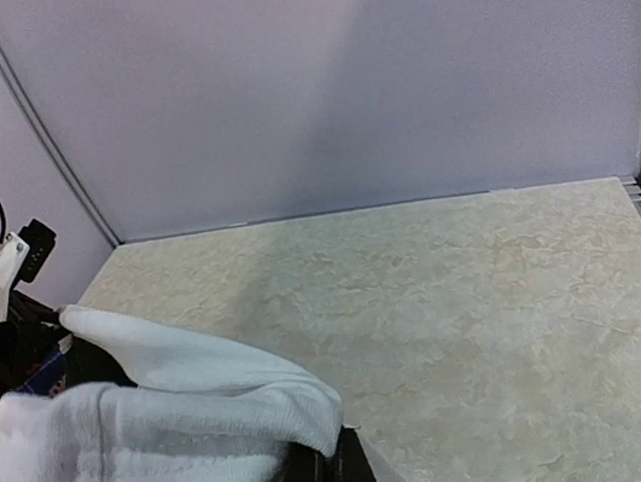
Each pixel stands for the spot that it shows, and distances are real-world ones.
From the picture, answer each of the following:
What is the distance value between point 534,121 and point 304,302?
0.449 meters

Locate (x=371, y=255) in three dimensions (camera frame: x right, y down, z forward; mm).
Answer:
(78, 22, 630)

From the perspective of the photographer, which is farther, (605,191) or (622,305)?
(605,191)

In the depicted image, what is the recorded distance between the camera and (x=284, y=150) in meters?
0.707

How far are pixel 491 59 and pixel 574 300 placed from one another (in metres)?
0.348

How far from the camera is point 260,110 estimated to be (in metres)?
0.666

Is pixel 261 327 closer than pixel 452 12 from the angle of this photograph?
No

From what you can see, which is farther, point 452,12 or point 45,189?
point 45,189

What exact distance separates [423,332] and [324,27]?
0.446 metres

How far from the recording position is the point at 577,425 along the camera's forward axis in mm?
329

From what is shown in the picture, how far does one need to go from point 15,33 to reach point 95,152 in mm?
342

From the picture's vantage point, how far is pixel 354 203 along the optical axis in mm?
749

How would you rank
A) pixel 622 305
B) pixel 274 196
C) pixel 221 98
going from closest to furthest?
pixel 622 305 < pixel 221 98 < pixel 274 196

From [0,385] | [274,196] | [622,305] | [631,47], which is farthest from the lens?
[274,196]

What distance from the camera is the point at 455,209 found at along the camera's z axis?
2.110 ft

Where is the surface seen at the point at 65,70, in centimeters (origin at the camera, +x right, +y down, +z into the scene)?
(-52.3, -34.6, 68.3)

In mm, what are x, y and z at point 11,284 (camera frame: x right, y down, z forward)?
(-253, 37, 271)

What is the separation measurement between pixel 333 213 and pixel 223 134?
0.246 metres

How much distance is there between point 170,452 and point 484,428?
1.205 ft

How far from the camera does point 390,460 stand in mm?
380

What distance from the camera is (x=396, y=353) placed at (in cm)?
48.2

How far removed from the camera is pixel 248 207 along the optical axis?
814 millimetres

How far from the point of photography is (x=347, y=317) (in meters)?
0.552
